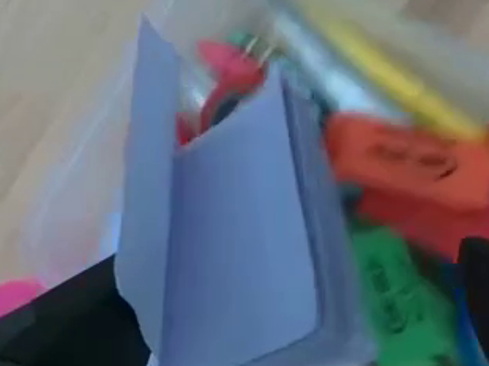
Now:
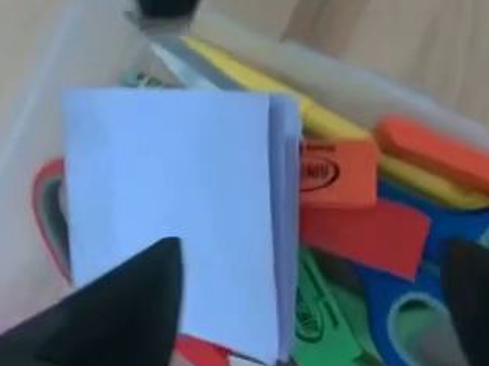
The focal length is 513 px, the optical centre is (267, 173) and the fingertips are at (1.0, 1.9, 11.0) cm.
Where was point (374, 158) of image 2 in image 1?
out of view
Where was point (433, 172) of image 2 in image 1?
out of view
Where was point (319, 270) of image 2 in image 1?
[414, 263]
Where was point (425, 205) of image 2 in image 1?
out of view
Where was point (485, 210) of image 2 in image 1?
out of view
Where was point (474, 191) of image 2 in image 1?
out of view
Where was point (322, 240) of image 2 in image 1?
[425, 234]
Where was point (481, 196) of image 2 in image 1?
out of view
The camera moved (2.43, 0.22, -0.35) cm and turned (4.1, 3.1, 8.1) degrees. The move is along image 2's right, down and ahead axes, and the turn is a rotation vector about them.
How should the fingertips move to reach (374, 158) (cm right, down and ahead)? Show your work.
Match in image 1: out of view, so can't triangulate
Depth by eye ≈ 15.0 cm
Right of the camera = (x - centre x) × depth / focal length = (374 - 267) × 15.0 / 513 = 3.1 cm
Down from the camera = (y - centre y) × depth / focal length = (158 - 173) × 15.0 / 513 = -0.4 cm
From the fingertips = (right, down, depth) - fingertips = (3.1, -0.4, 15.0) - (1.0, 1.9, 11.0) = (2.1, -2.3, 4.0) cm
Between the fingers? no
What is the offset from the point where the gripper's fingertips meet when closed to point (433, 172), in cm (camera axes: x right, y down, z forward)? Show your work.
Match in image 1: out of view, so can't triangulate
Depth by eye ≈ 15.6 cm
Right of the camera = (x - centre x) × depth / focal length = (433 - 267) × 15.6 / 513 = 5.0 cm
Down from the camera = (y - centre y) × depth / focal length = (172 - 173) × 15.6 / 513 = 0.0 cm
From the fingertips = (right, down, depth) - fingertips = (5.0, 0.0, 15.6) - (1.0, 1.9, 11.0) = (4.0, -1.9, 4.6) cm
Between the fingers? no
